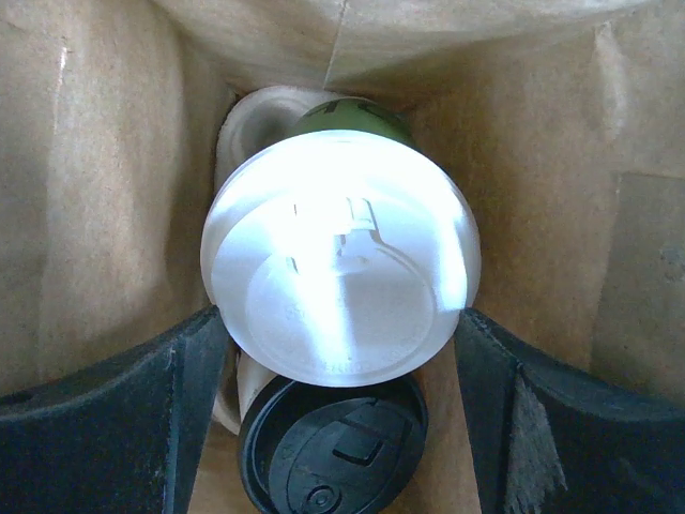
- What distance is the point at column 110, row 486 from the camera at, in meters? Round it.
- Somewhere near 0.08 meters.
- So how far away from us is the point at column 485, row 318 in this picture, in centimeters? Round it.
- Looks like 13 centimeters.
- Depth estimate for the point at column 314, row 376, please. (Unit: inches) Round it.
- About 6 inches from the camera.
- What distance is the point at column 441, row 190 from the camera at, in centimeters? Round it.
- It's roughly 12 centimeters from the lens.
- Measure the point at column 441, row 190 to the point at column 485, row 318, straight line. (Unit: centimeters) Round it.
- approx 4 centimeters
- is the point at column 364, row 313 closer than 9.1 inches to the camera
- yes
